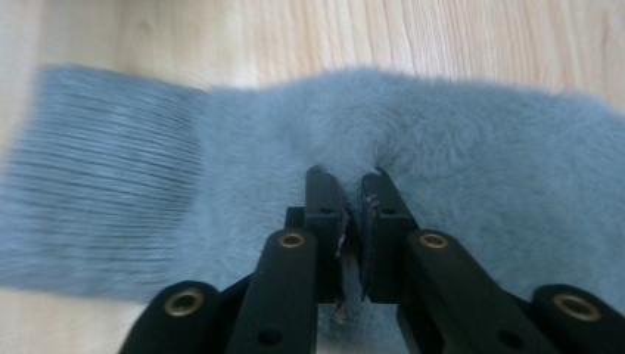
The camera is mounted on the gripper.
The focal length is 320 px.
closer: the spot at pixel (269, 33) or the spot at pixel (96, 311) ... The spot at pixel (96, 311)
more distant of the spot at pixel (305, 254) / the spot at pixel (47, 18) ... The spot at pixel (47, 18)
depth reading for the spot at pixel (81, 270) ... 3.9 inches
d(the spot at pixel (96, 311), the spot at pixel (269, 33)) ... 5.2 inches
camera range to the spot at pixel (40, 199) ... 3.9 inches
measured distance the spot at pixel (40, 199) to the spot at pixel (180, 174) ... 1.7 inches
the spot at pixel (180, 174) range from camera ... 4.1 inches
